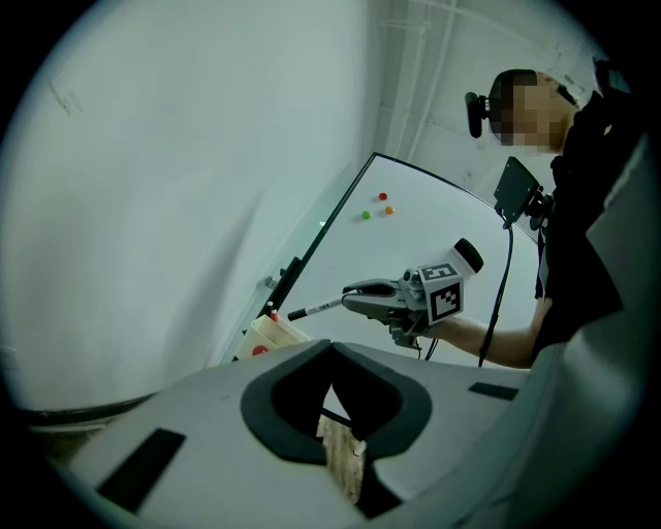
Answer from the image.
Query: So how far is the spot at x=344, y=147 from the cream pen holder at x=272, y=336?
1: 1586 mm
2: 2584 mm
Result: 1
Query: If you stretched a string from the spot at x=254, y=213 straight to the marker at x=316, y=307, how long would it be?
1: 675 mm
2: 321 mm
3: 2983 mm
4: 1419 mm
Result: 1
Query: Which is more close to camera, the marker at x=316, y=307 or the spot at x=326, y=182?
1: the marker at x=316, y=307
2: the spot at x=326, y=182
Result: 1
